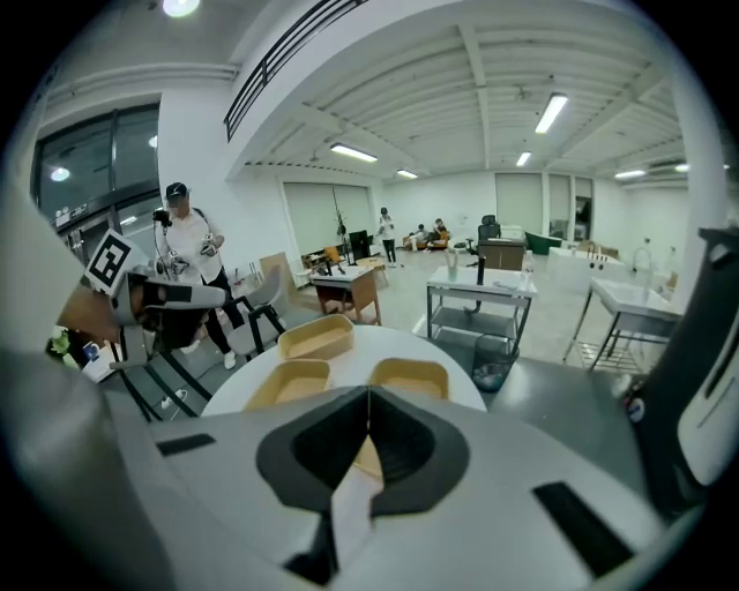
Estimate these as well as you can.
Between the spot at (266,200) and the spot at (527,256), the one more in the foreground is the spot at (266,200).
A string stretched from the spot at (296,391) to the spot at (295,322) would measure one hundred ninety-one centimetres.
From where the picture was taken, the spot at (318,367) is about twenty-nine centimetres away.
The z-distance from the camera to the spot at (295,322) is two hundred one centimetres.
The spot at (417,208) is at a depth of five hundred thirteen centimetres.
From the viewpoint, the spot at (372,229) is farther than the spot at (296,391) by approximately five hundred fifty-nine centimetres.
